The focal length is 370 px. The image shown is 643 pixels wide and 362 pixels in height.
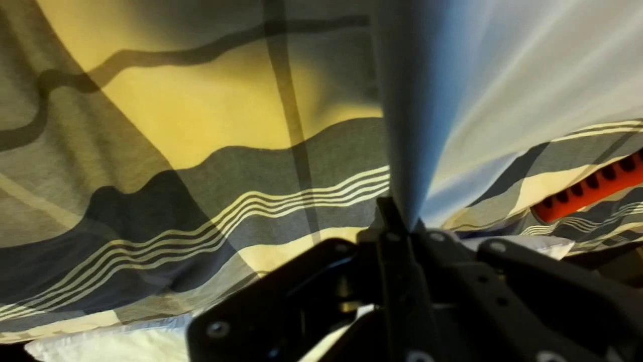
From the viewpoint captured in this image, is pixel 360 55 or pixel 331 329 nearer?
pixel 331 329

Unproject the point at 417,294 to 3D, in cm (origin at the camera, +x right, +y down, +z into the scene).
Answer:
(2.3, 2.8, 9.1)

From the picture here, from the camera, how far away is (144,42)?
0.468 feet

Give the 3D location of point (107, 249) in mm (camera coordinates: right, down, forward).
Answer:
(-161, 50, 275)

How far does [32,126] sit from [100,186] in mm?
79

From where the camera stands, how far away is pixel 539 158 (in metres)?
0.35

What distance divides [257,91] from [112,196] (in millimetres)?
121

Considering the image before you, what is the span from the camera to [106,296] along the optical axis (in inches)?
12.45

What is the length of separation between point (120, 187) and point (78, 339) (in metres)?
0.31

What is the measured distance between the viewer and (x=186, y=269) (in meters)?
0.32

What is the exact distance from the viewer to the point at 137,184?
216 millimetres

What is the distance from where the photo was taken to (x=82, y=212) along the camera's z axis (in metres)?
0.22

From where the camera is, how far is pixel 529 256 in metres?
0.11

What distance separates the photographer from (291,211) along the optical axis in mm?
307

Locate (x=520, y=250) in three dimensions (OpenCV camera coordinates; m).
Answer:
(0.063, 0.022, 0.119)

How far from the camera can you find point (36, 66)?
0.14m

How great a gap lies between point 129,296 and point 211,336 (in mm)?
300

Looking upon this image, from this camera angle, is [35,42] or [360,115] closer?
[35,42]

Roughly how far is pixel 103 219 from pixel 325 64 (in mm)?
185

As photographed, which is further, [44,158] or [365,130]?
[365,130]

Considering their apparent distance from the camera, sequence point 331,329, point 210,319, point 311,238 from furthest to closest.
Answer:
1. point 311,238
2. point 331,329
3. point 210,319

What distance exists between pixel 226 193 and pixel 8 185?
0.12m

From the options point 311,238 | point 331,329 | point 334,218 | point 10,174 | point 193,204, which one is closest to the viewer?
point 331,329
